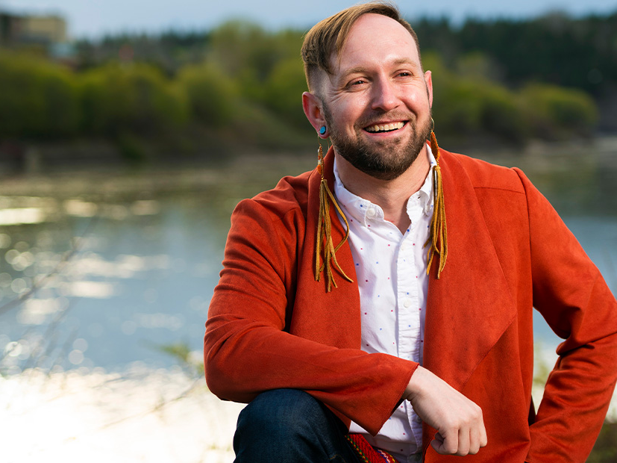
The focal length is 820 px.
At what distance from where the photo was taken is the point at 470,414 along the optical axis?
132 cm

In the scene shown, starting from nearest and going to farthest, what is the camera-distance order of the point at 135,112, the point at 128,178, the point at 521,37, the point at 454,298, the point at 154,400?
1. the point at 454,298
2. the point at 154,400
3. the point at 128,178
4. the point at 135,112
5. the point at 521,37

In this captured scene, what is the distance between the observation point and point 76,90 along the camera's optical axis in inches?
1414

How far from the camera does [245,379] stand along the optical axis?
1.35m

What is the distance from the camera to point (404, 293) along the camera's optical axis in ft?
4.82

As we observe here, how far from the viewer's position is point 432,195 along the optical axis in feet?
5.04

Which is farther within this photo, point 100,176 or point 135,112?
point 135,112

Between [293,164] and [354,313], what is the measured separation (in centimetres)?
3056

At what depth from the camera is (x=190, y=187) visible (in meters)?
22.0

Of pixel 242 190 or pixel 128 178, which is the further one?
pixel 128 178

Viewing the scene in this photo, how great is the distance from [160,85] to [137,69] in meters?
2.62

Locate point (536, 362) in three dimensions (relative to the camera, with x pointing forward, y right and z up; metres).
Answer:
(4.65, 1.27, -0.73)

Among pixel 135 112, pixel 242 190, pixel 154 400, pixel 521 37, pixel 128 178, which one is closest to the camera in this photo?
pixel 154 400

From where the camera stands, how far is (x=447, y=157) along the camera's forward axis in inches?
61.3

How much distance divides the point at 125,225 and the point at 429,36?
226 feet

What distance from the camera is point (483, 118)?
47.2 metres

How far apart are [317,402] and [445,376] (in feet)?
0.77

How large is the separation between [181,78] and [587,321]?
41958mm

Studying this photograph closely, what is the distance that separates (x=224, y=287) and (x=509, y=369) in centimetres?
53

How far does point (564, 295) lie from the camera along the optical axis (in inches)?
57.7

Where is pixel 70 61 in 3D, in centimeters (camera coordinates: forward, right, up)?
(4758, -1409, 1006)

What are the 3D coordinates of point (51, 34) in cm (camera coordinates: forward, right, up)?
(6622, -2124, 1624)

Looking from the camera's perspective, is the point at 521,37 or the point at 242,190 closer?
the point at 242,190
